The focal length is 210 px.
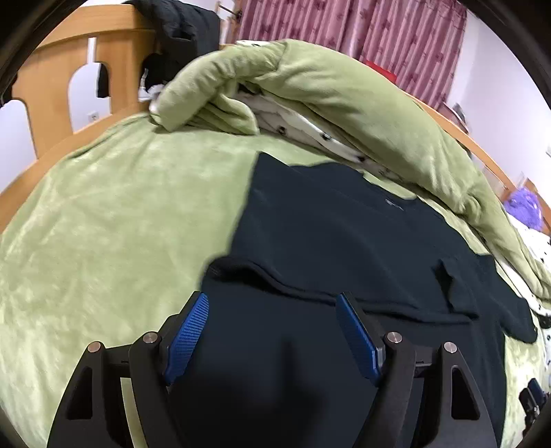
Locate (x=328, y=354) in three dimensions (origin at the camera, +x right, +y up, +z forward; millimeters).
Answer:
(51, -102, 167)

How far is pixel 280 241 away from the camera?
0.233 metres

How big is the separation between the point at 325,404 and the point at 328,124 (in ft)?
1.583

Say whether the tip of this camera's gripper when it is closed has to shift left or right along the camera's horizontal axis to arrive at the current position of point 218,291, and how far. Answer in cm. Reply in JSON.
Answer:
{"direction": "left", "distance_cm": 4.9}

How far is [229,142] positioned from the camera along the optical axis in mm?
418

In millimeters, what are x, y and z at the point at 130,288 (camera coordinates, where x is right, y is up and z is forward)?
(-140, -47, 171)

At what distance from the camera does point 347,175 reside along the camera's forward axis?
0.374 m

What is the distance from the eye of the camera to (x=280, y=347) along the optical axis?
0.164m

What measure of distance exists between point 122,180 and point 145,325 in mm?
249

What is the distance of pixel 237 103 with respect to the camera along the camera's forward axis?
0.401m

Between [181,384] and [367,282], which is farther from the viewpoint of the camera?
[367,282]

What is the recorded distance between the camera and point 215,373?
0.138 metres

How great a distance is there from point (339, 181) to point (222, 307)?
0.293 metres

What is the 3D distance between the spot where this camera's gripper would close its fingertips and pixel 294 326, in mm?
69

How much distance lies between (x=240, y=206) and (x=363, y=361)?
24.2 cm

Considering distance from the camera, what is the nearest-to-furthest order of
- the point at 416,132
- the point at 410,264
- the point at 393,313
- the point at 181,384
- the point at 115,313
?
1. the point at 181,384
2. the point at 115,313
3. the point at 393,313
4. the point at 410,264
5. the point at 416,132

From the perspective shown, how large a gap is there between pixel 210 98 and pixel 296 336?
49.4 centimetres

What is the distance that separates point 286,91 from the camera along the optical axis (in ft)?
1.243

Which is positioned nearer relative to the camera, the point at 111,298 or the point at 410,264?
the point at 111,298

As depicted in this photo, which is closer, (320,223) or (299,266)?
(299,266)

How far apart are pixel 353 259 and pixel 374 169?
33.3 cm

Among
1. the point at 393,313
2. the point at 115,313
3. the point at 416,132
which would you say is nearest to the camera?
the point at 115,313

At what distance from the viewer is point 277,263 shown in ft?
0.688

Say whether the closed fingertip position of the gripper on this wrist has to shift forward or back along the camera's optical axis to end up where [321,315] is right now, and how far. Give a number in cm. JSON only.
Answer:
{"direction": "forward", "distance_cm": 6.2}

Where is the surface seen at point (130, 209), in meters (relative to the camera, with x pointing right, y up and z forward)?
(-0.191, 0.042, 0.239)

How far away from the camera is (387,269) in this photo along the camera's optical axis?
0.788ft

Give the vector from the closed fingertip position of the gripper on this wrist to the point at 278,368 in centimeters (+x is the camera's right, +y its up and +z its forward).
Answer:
(0.6, -7.0, 2.0)
